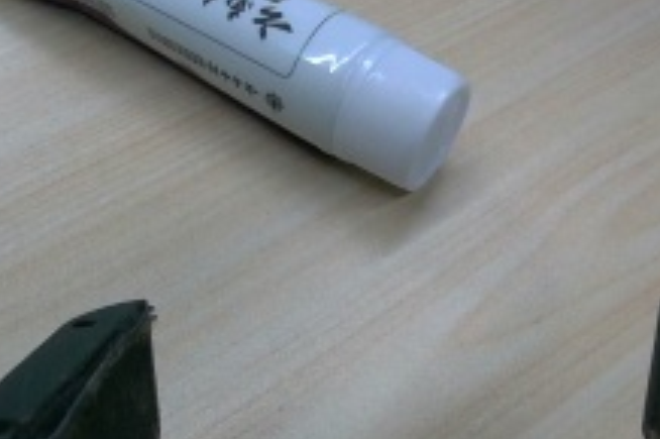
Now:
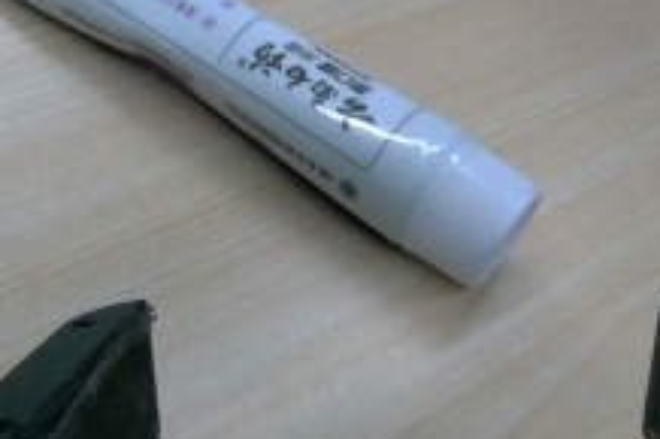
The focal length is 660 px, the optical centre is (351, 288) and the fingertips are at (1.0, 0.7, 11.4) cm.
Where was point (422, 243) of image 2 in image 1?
[352, 148]
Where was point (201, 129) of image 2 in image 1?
[128, 63]
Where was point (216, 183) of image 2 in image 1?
[149, 115]
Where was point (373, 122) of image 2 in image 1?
[290, 28]
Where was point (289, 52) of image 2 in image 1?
out of view
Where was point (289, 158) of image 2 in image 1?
[214, 79]
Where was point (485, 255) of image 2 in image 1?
[415, 152]
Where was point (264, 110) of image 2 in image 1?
[184, 31]
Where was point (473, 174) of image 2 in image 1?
[391, 69]
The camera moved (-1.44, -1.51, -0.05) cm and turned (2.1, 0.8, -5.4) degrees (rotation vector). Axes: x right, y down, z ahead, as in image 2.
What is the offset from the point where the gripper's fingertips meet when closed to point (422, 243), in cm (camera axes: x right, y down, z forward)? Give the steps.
Match in image 1: (352, 148)
Lens distortion: small
Without the rotation = (352, 148) rotated by (-2.1, -0.8, 5.4) degrees = (355, 173)
Disparity in y = 173 − 243 = -70 px
Pixels from centre = 173 − 288 = -115 px
Depth = (focal length × move down − pixels from centre × move ahead) / disparity = (660 × (-1.51) − (-115) × (-0.05)) / (-70) = (-996.6 − 5.75) / (-70) = -1002.35 / (-70) = 14.3 cm
Right of the camera = (x − centre x) × depth / focal length = (422 − 351) × 14.3 / 660 = 1.5 cm
Down from the camera = (y − centre y) × depth / focal length = (243 − 288) × 14.3 / 660 = -1.0 cm
From the fingertips = (right, down, depth) − fingertips = (1.5, -1.0, 14.3) − (1.0, 0.7, 11.4) = (0.5, -1.7, 2.9) cm
Between the fingers? no
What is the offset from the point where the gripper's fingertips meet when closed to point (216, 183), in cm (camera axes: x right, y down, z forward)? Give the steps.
Match in image 1: (149, 115)
Lens distortion: small
Without the rotation = (149, 115) rotated by (-2.1, -0.8, 5.4) degrees = (157, 121)
Disparity in y = 121 − 183 = -62 px
Pixels from centre = 121 − 288 = -167 px
Depth = (focal length × move down − pixels from centre × move ahead) / disparity = (660 × (-1.51) − (-167) × (-0.05)) / (-62) = (-996.6 − 8.35) / (-62) = -1004.95 / (-62) = 16.2 cm
Right of the camera = (x − centre x) × depth / focal length = (216 − 351) × 16.2 / 660 = -3.3 cm
Down from the camera = (y − centre y) × depth / focal length = (183 − 288) × 16.2 / 660 = -2.6 cm
From the fingertips = (right, down, depth) − fingertips = (-3.3, -2.6, 16.2) − (1.0, 0.7, 11.4) = (-4.3, -3.3, 4.8) cm
Between the fingers? no
